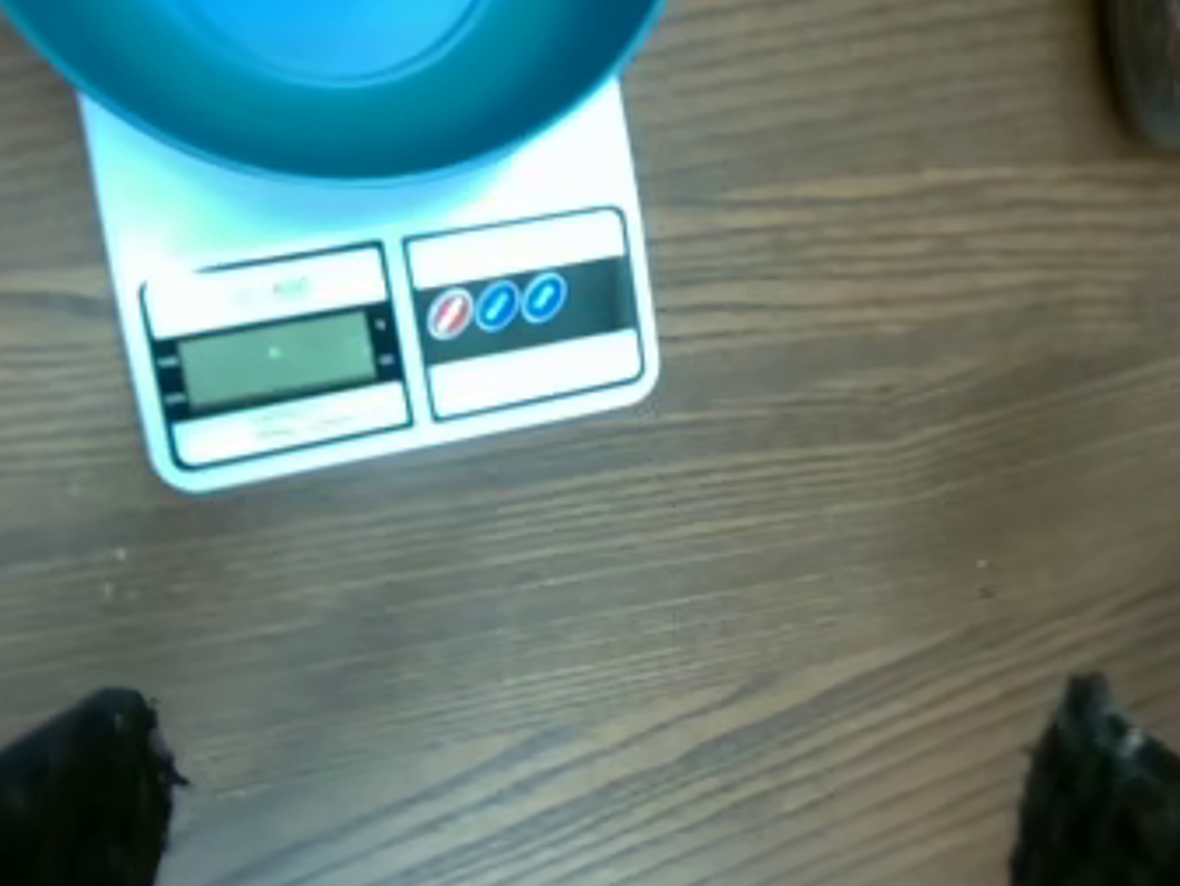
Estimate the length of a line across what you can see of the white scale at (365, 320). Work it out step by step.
Actual span ≈ 15.2 cm
Edge pixels: (116, 302), (640, 206)
Span in the image = √((640 - 116)² + (302 - 206)²) = 533 px
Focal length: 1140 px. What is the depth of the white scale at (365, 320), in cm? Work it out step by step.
Depth = focal length · actual span / span in the image = 1140 · 15.2 / 533 = 32.5 cm
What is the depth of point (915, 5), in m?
0.40
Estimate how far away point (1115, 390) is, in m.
0.42
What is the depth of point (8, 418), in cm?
32.0
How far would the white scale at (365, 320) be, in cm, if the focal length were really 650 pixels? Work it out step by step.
Depth = focal length · actual span / span in the image = 650 · 15.2 / 533 = 18.5 cm
